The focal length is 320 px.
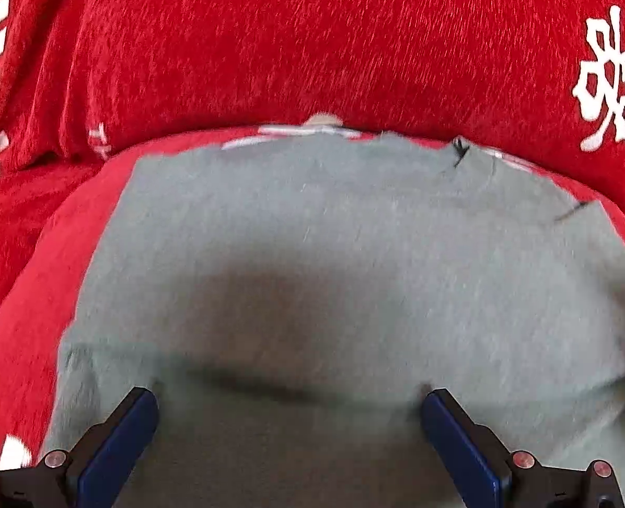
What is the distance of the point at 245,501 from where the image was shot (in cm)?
8.6

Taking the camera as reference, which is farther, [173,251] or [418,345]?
[173,251]

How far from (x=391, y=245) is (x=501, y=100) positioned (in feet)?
0.728

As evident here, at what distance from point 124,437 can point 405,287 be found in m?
0.129

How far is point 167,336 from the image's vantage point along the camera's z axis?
0.379 feet

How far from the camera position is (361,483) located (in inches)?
3.71

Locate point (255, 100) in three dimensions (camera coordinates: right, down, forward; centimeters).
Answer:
(-5.0, -14.4, 27.4)

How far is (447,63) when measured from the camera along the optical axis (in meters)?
0.230

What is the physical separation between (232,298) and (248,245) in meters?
0.034

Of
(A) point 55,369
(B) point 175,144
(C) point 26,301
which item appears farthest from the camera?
(B) point 175,144

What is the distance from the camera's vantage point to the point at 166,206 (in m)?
0.177

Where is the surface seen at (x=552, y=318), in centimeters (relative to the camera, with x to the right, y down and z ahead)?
(12.8, 2.8, 13.4)

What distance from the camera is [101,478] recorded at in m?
0.055

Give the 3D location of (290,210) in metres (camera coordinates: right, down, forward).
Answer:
(-0.013, -0.025, 0.187)

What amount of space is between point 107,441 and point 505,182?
1.016ft

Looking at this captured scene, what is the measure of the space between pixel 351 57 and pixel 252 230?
180 millimetres

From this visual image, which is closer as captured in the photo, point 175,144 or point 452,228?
point 452,228

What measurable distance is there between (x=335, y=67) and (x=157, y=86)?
163 mm

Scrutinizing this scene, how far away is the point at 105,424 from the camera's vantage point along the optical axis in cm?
7.1

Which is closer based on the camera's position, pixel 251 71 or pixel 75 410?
pixel 75 410

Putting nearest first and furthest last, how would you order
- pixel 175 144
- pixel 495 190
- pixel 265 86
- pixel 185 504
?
pixel 185 504, pixel 495 190, pixel 265 86, pixel 175 144

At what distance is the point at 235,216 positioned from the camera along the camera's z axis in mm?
177

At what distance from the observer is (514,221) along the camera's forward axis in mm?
198
